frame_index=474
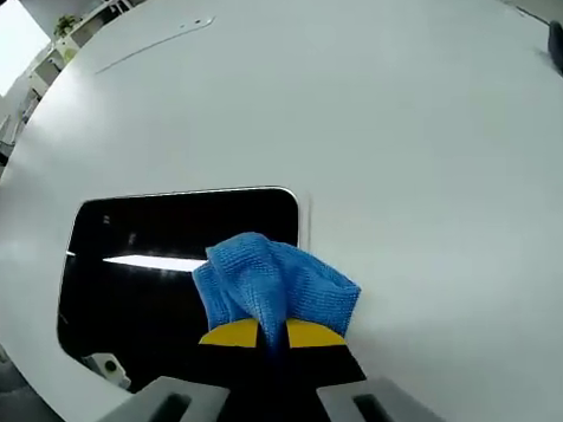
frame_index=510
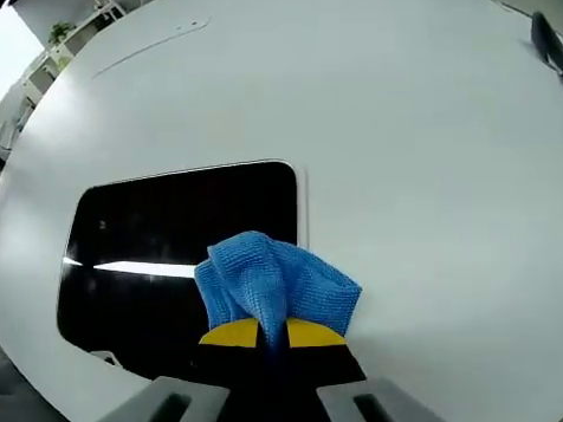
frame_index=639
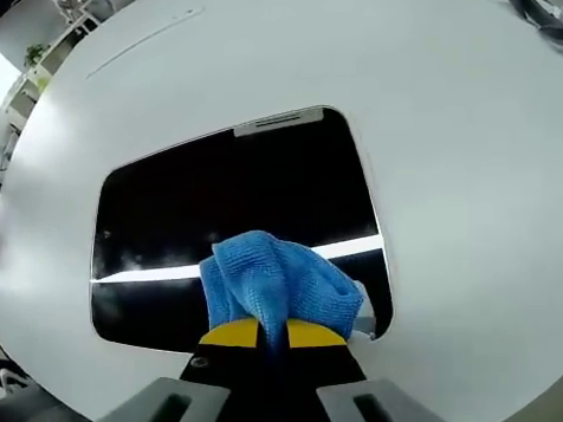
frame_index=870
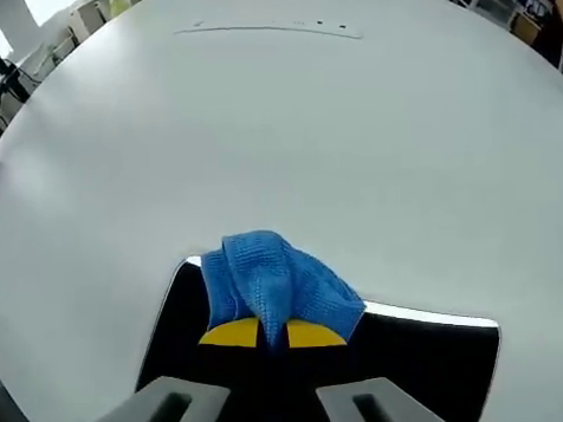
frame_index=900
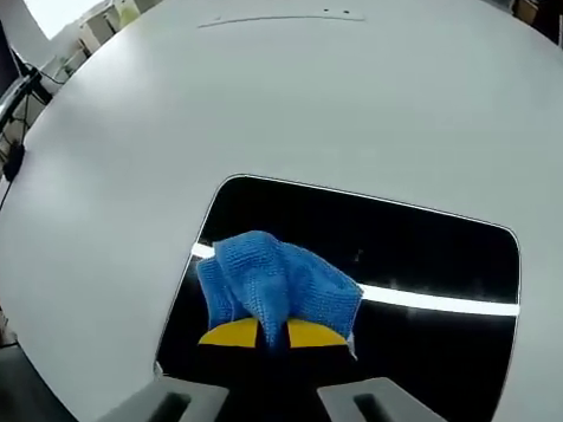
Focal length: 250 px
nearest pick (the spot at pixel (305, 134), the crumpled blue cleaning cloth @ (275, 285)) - the crumpled blue cleaning cloth @ (275, 285)
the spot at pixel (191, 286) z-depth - 6 inches
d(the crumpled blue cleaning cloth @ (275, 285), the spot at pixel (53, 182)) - 13 inches
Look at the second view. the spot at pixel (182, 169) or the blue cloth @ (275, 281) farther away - the spot at pixel (182, 169)
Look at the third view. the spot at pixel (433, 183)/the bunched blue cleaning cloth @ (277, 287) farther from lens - the spot at pixel (433, 183)
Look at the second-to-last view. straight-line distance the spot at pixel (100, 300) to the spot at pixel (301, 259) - 6 inches
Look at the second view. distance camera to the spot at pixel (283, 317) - 4 inches
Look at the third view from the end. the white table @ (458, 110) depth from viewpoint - 6 inches
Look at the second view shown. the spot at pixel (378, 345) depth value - 5 inches
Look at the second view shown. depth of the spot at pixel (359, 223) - 6 inches
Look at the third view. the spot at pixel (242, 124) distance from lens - 7 inches
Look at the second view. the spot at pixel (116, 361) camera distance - 5 inches
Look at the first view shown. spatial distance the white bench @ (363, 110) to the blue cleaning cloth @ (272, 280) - 6 inches
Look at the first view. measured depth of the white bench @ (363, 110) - 7 inches
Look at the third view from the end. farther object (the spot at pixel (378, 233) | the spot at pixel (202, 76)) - the spot at pixel (202, 76)
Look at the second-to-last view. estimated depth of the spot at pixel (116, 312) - 5 inches
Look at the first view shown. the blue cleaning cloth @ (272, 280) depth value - 4 inches
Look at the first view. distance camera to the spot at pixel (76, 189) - 9 inches
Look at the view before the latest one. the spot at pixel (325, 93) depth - 9 inches
